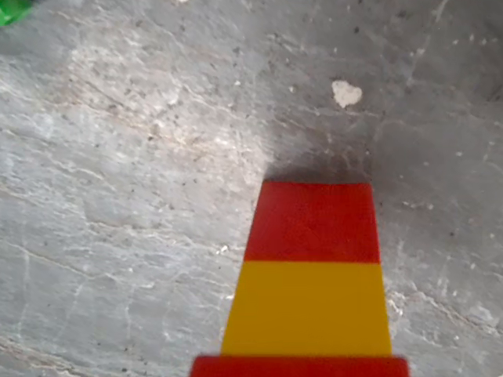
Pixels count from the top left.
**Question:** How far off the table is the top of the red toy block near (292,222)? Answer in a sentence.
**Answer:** Its top is 35 mm up.

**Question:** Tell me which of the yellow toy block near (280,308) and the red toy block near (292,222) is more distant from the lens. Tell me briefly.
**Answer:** The red toy block, I'd say.

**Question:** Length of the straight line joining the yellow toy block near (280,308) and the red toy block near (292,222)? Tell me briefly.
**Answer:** approx 32 mm

